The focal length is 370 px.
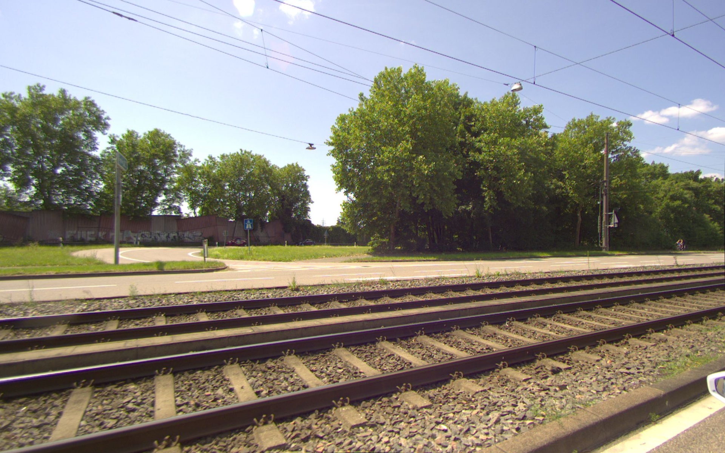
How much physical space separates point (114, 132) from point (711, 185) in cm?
8553

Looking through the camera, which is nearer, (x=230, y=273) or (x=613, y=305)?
(x=613, y=305)

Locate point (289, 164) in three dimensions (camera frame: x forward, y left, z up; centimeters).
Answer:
(7620, 1550, 1281)

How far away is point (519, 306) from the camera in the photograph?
24.8 ft

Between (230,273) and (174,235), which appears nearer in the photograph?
(230,273)

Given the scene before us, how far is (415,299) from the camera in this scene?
7437 mm

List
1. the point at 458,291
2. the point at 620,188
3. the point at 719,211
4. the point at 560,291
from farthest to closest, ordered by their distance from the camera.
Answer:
1. the point at 719,211
2. the point at 620,188
3. the point at 458,291
4. the point at 560,291

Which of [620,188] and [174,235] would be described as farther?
[174,235]

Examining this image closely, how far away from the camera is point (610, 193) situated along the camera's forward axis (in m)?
38.3

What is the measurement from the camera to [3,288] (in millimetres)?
9351

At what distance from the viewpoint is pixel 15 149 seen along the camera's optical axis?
4313cm

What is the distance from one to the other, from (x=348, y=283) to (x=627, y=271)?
11.5m

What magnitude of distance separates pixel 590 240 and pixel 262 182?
181 feet

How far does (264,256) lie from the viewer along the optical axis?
2736 cm

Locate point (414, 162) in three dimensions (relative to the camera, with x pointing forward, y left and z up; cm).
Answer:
(2700, -355, 464)

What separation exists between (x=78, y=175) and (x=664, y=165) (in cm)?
8080

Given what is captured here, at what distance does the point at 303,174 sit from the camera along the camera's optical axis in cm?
7938

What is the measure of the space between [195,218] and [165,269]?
51.1 meters

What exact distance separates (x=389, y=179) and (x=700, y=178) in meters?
56.8

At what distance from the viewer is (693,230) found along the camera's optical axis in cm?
5009

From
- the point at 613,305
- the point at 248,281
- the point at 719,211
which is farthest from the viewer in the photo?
the point at 719,211

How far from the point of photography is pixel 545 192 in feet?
127

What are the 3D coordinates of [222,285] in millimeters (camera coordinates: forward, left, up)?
(9883, 3799, -1453)
